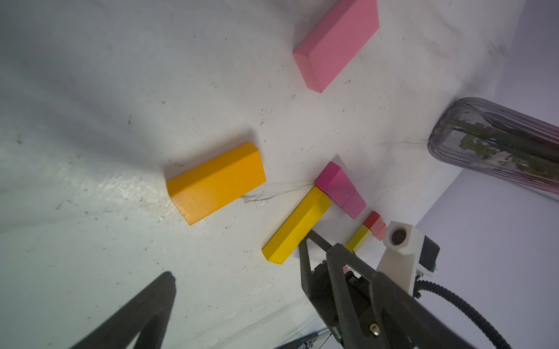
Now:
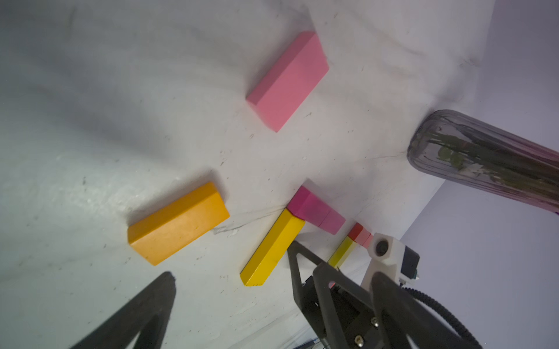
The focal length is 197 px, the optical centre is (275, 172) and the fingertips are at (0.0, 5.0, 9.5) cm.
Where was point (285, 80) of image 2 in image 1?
[337, 33]
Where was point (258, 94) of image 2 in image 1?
[308, 46]
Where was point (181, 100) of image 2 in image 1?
[232, 43]
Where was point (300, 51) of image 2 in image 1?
[353, 3]
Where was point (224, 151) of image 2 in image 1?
[265, 109]
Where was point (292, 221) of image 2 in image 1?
[320, 198]
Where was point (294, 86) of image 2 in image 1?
[344, 42]
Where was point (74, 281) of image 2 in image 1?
[108, 234]
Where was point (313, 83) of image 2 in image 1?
[362, 42]
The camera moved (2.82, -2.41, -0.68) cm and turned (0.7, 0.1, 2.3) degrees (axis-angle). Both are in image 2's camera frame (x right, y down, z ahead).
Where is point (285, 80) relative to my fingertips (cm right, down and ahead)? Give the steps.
Same point in image 1: (337, 33)
Lens distortion: small
With the camera's turn undone = (337, 33) rotated by (-0.7, -0.1, -2.3) degrees = (331, 34)
Disparity in x = 331 − 285 = 46 px
Pixels from centre = 331 − 275 = 56 px
Depth = (focal length × move right − pixels from centre × move ahead) ÷ disparity = (197 × 2.82 − 56 × (-0.68)) ÷ 46 = (555.54 − (-38.08)) ÷ 46 = 593.62 ÷ 46 = 12.9 cm
Right of the camera ≈ 0.7 cm
Down from the camera ≈ -5.6 cm
Offset = (right, down, depth) − fingertips = (0.7, -5.6, 12.9) − (0.0, 5.0, 9.5) = (0.7, -10.6, 3.4) cm
Between the fingers? no
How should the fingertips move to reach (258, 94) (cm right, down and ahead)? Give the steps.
Same point in image 1: (308, 46)
Lens distortion: small
With the camera's turn undone = (308, 46) rotated by (-0.7, -0.1, -2.3) degrees = (302, 48)
Disparity in y = 48 − 94 = -46 px
Pixels from centre = 48 − 172 = -124 px
Depth = (focal length × move down − pixels from centre × move ahead) ÷ disparity = (197 × (-2.41) − (-124) × (-0.68)) ÷ (-46) = (-474.77 − 84.32) ÷ (-46) = -559.09 ÷ (-46) = 12.2 cm
Right of the camera ≈ -1.0 cm
Down from the camera ≈ -4.5 cm
Offset = (right, down, depth) − fingertips = (-1.0, -4.5, 12.2) − (0.0, 5.0, 9.5) = (-1.0, -9.5, 2.7) cm
Between the fingers? no
